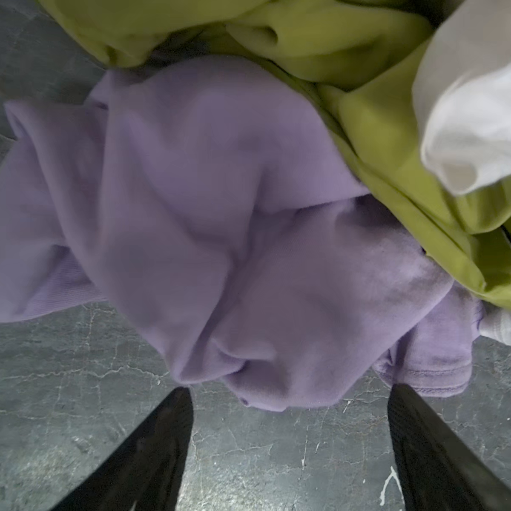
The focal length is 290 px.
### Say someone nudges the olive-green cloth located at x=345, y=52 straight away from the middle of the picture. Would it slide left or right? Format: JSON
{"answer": "right"}

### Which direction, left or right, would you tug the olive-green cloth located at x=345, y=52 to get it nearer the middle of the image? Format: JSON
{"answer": "left"}

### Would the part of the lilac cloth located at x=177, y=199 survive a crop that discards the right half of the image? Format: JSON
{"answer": "yes"}

